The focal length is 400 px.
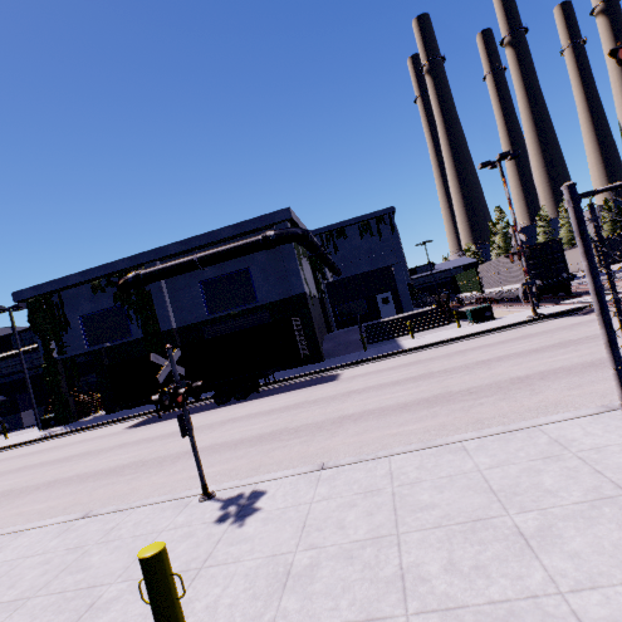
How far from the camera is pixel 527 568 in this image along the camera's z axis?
3.53 meters

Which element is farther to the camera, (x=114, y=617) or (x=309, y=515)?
(x=309, y=515)

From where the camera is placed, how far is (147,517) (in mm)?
7166

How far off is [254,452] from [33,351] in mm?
41307

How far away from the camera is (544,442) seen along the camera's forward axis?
5987 mm

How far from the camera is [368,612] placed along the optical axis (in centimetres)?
350

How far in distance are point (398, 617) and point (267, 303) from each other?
1008 inches

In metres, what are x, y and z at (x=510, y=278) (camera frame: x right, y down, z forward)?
(15.50, -2.50, 31.14)

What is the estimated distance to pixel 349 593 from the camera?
3803mm

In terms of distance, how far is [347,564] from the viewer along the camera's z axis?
14.0 feet

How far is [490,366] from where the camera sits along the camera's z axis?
44.4ft

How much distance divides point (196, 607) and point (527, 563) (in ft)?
11.0

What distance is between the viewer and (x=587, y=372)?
32.6 ft

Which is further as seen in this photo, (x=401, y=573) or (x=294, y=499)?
(x=294, y=499)

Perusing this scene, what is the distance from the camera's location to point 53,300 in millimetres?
31030

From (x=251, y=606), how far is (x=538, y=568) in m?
2.75

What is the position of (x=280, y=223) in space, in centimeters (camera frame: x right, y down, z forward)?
(-205, -600, 2775)

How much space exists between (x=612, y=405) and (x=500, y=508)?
3641 millimetres

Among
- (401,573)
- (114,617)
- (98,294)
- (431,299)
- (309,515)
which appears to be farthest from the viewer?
(431,299)

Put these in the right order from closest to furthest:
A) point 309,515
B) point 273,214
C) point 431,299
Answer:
1. point 309,515
2. point 273,214
3. point 431,299

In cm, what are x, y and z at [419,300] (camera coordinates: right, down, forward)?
(1209, -108, 4486)

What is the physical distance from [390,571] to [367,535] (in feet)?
2.47

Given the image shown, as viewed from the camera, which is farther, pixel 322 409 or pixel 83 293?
pixel 83 293
